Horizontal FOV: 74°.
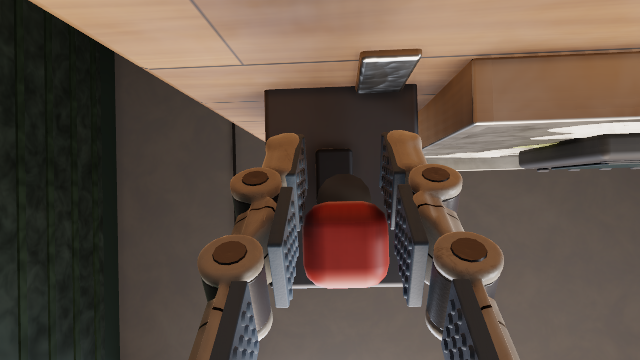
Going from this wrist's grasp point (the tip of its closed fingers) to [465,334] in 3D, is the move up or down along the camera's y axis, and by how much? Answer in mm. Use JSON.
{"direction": "down", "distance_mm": 27}

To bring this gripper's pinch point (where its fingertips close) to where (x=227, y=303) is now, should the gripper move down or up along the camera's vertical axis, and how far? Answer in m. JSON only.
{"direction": "down", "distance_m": 0.022}

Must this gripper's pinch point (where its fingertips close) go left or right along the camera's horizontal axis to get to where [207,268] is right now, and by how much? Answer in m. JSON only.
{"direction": "left", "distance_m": 0.033}

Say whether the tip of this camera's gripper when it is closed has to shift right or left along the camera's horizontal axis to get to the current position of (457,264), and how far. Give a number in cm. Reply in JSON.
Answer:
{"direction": "right", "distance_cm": 2.1}

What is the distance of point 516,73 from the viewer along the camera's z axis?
0.217 metres

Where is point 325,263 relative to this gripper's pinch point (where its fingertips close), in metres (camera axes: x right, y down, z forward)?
(-0.006, 0.023, -0.009)

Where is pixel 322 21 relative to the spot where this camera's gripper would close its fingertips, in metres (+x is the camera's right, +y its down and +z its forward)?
(-0.007, -0.064, 0.026)

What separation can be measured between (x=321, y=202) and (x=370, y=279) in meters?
0.035

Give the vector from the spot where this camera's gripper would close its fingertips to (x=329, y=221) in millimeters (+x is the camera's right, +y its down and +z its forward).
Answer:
(-5, 10, -8)

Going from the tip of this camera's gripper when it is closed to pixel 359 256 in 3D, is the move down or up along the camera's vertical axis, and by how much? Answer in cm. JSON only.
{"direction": "down", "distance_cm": 2.1}

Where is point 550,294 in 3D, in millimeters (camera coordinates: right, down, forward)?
(844, 419, 1555)

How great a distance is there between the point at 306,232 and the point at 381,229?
0.93 inches

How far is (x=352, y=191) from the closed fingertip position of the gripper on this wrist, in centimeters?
1.5

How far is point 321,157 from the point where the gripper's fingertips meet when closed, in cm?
13.1

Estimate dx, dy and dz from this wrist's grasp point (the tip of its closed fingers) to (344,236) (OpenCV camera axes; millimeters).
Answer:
(0, 15, -9)

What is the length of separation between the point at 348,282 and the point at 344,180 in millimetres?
38

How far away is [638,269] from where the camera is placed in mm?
1540

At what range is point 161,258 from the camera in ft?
5.350

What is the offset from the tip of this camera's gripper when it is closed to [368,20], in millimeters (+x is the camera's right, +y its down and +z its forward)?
(11, -65, 27)

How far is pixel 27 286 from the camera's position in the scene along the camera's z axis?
1.166 meters
